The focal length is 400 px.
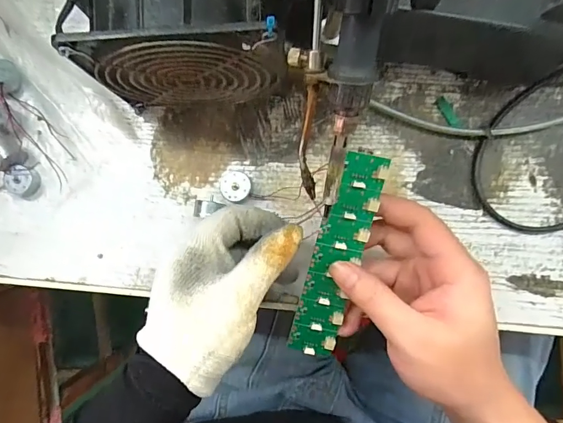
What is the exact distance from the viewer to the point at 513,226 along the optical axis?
316 millimetres

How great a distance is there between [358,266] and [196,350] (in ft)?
0.363

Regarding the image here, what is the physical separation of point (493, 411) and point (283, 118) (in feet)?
0.781

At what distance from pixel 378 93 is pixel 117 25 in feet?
0.636

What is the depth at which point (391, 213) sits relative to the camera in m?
0.258

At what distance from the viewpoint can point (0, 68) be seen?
29.8 centimetres

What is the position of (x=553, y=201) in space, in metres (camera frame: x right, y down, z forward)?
(0.195, -0.005, 0.320)

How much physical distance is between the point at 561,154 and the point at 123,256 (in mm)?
338

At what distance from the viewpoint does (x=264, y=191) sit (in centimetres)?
31.7

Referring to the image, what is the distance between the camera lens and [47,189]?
31.1 cm

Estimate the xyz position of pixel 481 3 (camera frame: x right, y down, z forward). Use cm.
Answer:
(11.3, -11.9, 25.8)

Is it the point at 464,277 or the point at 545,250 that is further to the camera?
the point at 545,250

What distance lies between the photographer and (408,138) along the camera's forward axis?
32.1 cm

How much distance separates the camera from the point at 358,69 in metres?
0.191

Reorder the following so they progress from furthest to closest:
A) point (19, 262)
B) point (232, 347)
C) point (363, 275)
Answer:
1. point (19, 262)
2. point (363, 275)
3. point (232, 347)

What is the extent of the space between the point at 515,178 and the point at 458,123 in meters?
0.058

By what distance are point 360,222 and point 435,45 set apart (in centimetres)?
16.0

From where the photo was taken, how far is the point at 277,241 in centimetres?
24.1

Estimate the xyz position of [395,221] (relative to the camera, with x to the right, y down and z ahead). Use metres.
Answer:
(0.068, 0.007, 0.258)

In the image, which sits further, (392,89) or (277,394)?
(277,394)

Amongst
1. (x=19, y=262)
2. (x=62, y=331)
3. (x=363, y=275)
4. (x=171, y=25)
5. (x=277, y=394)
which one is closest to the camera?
(x=171, y=25)

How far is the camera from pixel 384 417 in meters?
0.436

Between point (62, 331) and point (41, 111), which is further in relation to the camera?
point (62, 331)
